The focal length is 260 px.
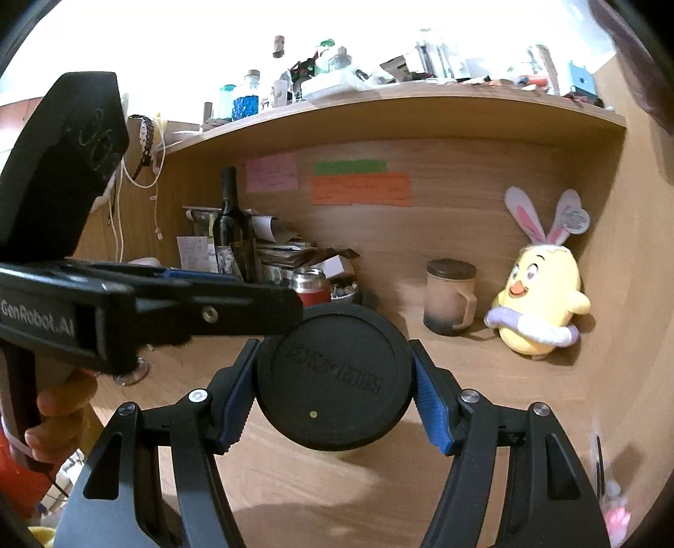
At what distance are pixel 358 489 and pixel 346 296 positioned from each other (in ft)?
1.122

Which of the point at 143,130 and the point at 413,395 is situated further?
the point at 143,130

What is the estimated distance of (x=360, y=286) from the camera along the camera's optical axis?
0.555 meters

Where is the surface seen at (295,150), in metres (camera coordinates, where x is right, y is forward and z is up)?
(-0.079, 0.517, 0.284)

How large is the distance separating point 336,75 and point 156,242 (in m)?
0.461

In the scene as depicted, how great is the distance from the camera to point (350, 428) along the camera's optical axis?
0.283 ft

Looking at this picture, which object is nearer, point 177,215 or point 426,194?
point 426,194

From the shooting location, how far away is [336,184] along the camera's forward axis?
0.509 metres

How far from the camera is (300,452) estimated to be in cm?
21.9

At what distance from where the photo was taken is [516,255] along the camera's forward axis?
40.1 cm

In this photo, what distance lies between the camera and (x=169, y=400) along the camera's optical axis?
274 mm

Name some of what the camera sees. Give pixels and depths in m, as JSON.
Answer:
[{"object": "green cup", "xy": [335, 380], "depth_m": 0.098}]

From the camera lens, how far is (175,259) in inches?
19.86

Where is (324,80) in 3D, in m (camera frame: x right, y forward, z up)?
(-0.008, 0.227, 0.222)

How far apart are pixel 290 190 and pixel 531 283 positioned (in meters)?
0.505

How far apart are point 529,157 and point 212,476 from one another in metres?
0.554

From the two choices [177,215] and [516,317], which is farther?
[177,215]

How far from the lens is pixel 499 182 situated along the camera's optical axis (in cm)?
37.6
